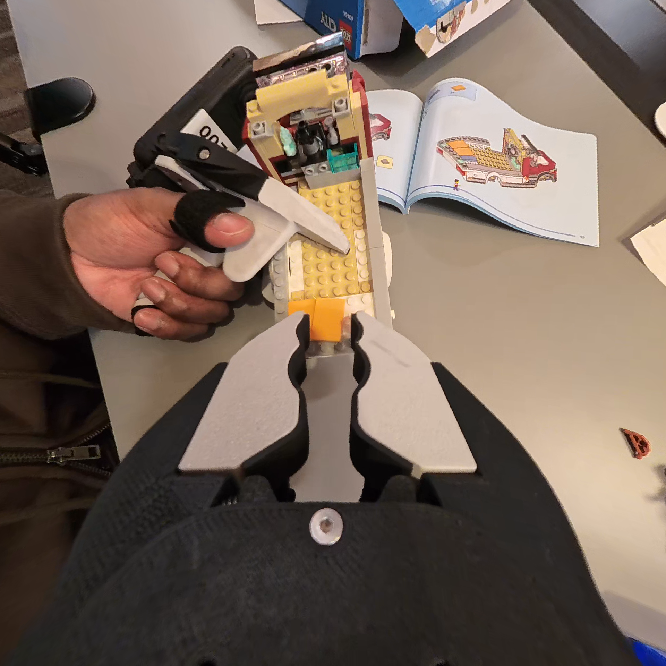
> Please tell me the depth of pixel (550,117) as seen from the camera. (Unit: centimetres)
The range from the camera to pixel (550,117) is 28.7 centimetres.
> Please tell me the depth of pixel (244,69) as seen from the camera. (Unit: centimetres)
The range from the camera to pixel (244,69) is 18.7 centimetres.
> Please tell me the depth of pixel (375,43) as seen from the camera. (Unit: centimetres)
The range from the camera to pixel (375,43) is 29.4 centimetres.
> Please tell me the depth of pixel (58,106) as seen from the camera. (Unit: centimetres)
The range from the camera to pixel (58,106) is 29.4 centimetres.
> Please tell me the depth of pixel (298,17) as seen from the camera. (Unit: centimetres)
The range from the camera to pixel (298,17) is 32.6 centimetres.
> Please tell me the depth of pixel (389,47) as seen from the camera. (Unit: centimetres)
The range from the camera to pixel (389,47) is 29.9 centimetres.
